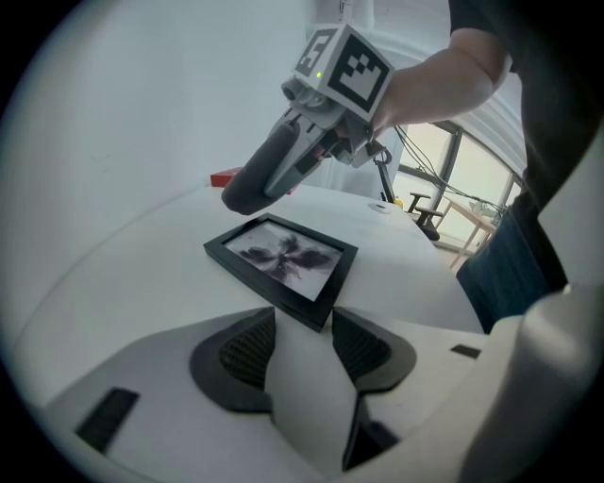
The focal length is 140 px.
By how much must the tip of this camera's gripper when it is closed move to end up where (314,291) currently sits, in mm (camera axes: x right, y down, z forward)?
(3, -5, 17)

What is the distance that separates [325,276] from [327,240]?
0.057m

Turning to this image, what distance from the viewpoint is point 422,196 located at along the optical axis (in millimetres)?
1253

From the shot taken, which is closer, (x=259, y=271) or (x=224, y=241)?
(x=259, y=271)

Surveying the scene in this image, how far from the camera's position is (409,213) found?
1.313 meters

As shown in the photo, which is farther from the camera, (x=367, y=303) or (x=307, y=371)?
(x=367, y=303)

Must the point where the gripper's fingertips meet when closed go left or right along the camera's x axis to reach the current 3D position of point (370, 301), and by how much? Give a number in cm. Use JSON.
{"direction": "right", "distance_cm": 5.8}

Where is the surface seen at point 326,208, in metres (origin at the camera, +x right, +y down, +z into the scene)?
(0.051, -0.072, 0.311)

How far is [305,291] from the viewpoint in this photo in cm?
12.7

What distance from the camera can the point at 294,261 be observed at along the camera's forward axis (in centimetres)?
15.5

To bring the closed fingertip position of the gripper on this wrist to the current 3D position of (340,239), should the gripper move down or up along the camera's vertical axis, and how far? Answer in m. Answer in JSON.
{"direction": "up", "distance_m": 0.055}

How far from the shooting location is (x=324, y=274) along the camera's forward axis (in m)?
0.146

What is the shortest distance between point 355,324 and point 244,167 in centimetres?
19.0

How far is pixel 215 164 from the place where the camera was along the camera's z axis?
385mm

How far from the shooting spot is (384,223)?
0.936 ft

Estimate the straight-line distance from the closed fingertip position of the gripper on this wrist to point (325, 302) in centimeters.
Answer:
1.1

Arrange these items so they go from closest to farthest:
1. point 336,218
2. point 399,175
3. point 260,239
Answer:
1. point 260,239
2. point 336,218
3. point 399,175

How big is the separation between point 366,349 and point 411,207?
5.974 feet

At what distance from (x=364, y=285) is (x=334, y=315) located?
6.6 centimetres

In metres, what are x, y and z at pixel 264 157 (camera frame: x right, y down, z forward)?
(-0.044, -0.095, 0.145)

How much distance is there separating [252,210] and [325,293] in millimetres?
139

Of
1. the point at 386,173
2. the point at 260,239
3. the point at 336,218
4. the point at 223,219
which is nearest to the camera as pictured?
the point at 260,239

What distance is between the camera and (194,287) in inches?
4.56

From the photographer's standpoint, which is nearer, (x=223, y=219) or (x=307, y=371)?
(x=307, y=371)

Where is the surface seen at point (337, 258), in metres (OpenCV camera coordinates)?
(0.041, 0.022, 0.167)

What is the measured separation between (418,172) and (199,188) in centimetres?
251.3

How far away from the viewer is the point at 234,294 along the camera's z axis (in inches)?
4.65
